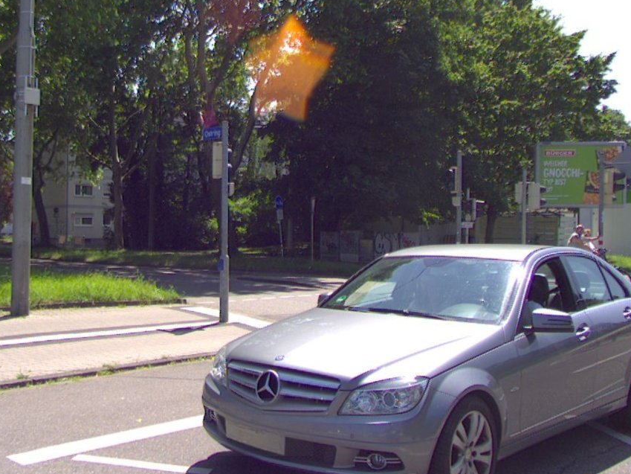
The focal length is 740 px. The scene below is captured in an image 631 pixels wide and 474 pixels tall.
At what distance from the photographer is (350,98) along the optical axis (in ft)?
110

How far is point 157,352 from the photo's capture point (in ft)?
28.9

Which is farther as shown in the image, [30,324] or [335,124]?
[335,124]

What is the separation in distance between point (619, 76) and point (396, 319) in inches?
1343

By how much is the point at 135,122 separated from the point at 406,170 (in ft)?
72.7

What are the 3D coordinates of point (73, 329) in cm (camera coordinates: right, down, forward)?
(-375, 139, 1104)

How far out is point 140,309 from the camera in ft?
46.1

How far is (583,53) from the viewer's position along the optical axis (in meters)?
36.0

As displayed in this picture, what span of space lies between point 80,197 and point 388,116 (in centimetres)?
4390

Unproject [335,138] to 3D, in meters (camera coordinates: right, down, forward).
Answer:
(0.77, -4.09, 32.56)

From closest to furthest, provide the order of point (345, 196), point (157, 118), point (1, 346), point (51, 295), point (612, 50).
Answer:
point (1, 346)
point (51, 295)
point (345, 196)
point (612, 50)
point (157, 118)

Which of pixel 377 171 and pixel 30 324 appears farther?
pixel 377 171

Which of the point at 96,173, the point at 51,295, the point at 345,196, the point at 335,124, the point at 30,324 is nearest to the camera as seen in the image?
the point at 30,324

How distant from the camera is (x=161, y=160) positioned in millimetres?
50127

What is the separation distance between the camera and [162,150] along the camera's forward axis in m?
47.8

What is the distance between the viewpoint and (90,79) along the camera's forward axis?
101ft

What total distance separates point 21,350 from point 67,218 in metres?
61.5

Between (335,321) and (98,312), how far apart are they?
9353mm

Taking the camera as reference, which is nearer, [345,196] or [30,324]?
[30,324]

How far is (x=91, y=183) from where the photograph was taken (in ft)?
194

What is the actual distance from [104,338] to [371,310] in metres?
6.38

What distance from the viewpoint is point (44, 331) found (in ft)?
34.8

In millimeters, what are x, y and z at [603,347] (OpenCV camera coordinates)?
(1977, 748, 5670)
